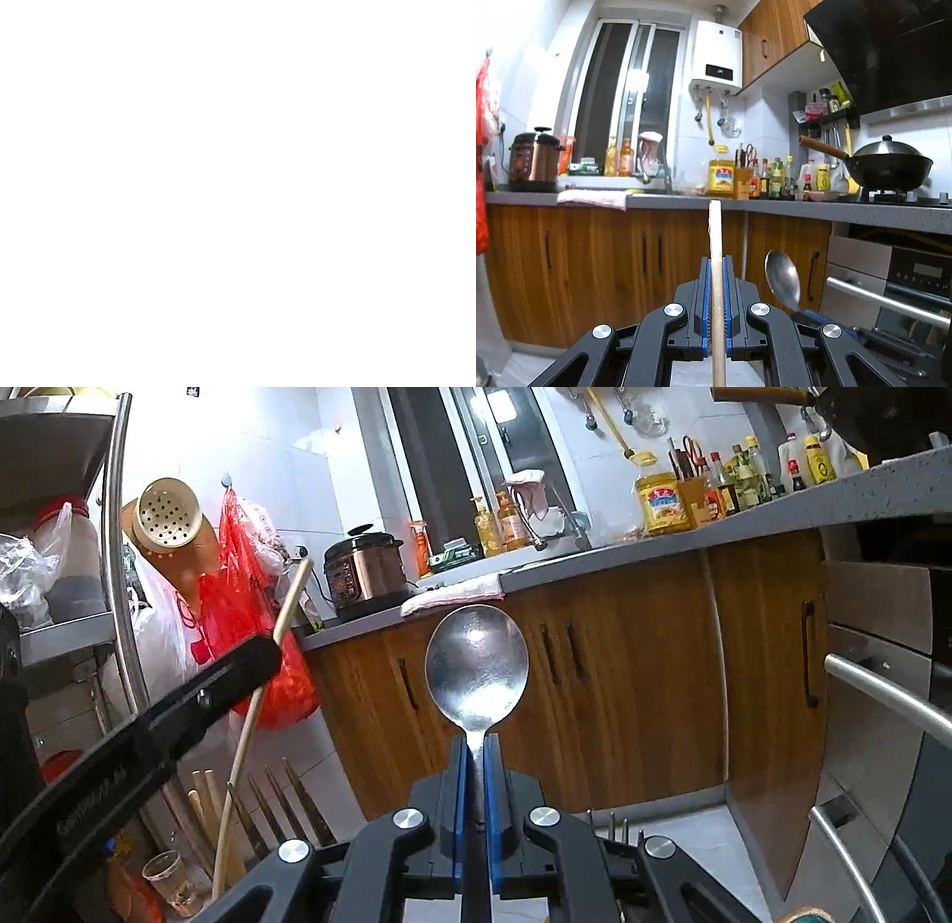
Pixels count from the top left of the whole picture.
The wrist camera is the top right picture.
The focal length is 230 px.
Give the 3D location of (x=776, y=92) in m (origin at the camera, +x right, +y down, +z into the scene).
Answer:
(0.417, -0.690, 1.437)

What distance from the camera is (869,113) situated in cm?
88.7

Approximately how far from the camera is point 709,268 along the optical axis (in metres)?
0.11

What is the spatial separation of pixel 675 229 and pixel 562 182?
2.767 feet

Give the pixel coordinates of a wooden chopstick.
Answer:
[716,260]

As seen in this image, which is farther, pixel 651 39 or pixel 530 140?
pixel 651 39

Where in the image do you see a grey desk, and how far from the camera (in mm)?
[831, 211], 523 mm

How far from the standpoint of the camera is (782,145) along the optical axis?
1.44 metres

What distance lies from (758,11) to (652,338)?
1804mm

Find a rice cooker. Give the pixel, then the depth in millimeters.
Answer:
[533,158], 777 millimeters

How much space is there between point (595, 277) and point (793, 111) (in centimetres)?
139.5

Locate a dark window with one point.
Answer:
[631, 98]

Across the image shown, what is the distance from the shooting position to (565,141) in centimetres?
129.5

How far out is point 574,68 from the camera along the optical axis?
126.2cm

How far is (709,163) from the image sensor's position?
1.41 m

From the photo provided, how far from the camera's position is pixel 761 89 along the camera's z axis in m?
1.41

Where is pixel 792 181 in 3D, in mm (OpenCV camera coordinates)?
(441, -69, 1258)

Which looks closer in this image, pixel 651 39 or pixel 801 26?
pixel 801 26

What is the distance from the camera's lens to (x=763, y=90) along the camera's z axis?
1403 millimetres

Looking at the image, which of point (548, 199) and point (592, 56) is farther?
point (592, 56)

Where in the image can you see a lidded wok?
(888, 166)

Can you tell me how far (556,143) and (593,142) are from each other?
52.5 cm
